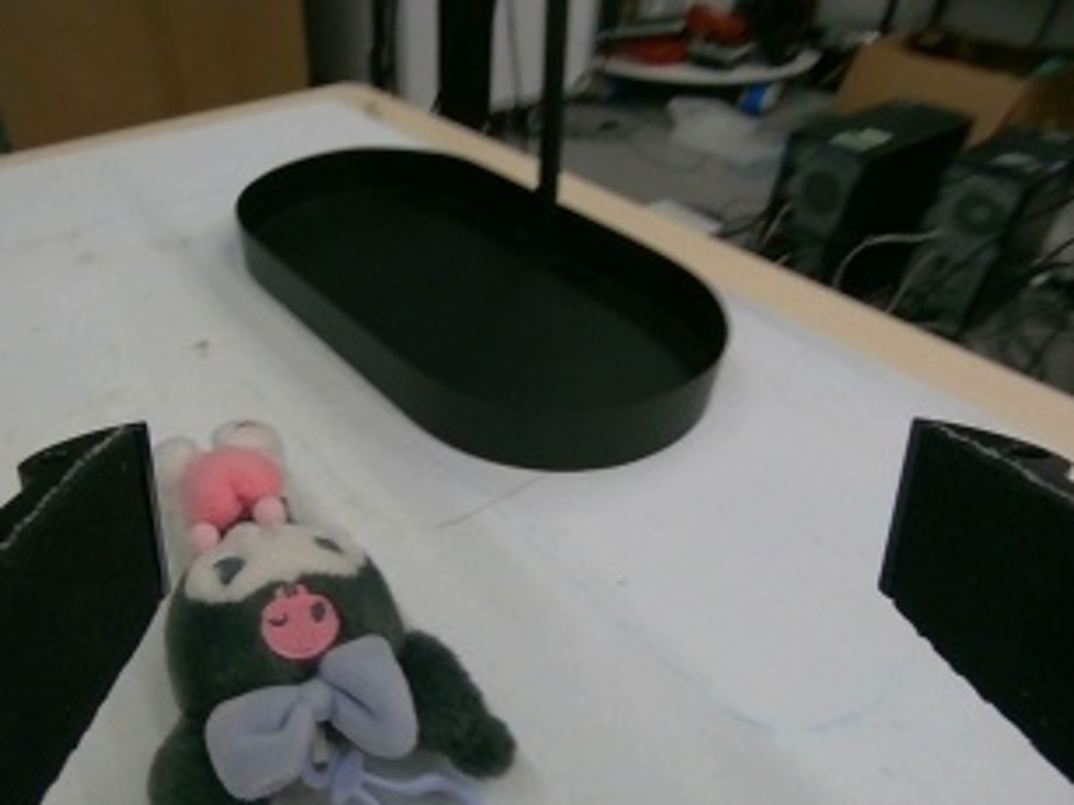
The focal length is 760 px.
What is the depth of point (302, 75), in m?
2.174
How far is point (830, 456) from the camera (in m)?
0.306
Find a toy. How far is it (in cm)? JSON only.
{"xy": [313, 687], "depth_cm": 18.0}
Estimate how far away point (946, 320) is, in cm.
149.5
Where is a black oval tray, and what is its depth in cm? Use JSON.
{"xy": [530, 330], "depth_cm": 37.6}
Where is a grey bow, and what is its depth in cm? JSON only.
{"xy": [264, 729], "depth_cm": 17.3}
